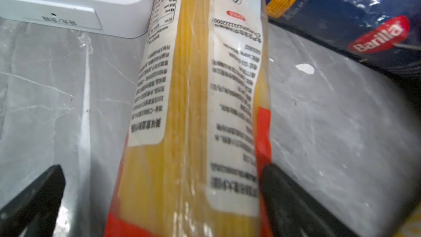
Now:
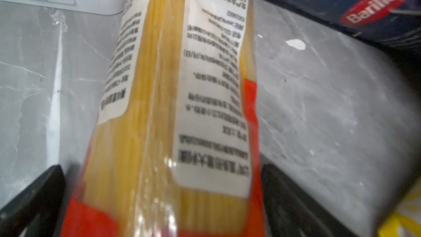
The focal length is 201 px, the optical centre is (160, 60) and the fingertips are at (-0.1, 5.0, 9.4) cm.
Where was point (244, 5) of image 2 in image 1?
[259, 39]
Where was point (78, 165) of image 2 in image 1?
[109, 182]
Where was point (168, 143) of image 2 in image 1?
[202, 170]
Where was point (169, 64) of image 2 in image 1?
[198, 96]
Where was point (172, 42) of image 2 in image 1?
[199, 75]
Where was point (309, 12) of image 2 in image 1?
[317, 38]
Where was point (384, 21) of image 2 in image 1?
[388, 52]
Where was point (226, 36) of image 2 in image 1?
[243, 68]
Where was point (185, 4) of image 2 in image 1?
[208, 38]
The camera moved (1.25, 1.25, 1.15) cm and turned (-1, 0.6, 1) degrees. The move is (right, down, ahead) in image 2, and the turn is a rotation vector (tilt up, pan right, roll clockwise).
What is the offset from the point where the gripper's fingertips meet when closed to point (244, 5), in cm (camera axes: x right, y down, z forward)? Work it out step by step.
Match in image 1: (259, 39)
Lens distortion: small
Corrected for the turn = (259, 39) rotated by (1, -0.6, -1) degrees = (256, 34)
Disparity in y = 34 - 5 = 29 px
Pixels from centre = 34 - 60 = -26 px
Depth = (focal length * move down - pixels from centre * move ahead) / disparity = (201 * 1.25 - (-26) * 1.15) / 29 = (251.25 - (-29.9)) / 29 = 281.15 / 29 = 9.7 cm
Right of the camera ~ 4.0 cm
Down from the camera ~ -2.5 cm
Offset = (right, down, depth) - fingertips = (4.0, -2.5, 9.7) - (-0.1, 5.0, 9.4) = (4.1, -7.5, 0.3) cm
Would the fingertips close on that exact spot? no
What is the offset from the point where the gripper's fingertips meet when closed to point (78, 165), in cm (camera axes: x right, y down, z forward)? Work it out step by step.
Match in image 1: (109, 182)
Lens distortion: small
Corrected for the turn = (109, 182) rotated by (1, -0.6, -1) degrees = (109, 178)
Disparity in x = 109 - 78 = 31 px
Pixels from centre = 109 - 160 = -51 px
Depth = (focal length * move right - pixels from centre * move ahead) / disparity = (201 * 1.25 - (-51) * 1.15) / 31 = (251.25 - (-58.65)) / 31 = 309.9 / 31 = 10.0 cm
Right of the camera ~ -4.1 cm
Down from the camera ~ 5.0 cm
Offset = (right, down, depth) - fingertips = (-4.1, 5.0, 10.0) - (-0.1, 5.0, 9.4) = (-4.0, 0.0, 0.6) cm
Would the fingertips close on that exact spot? maybe
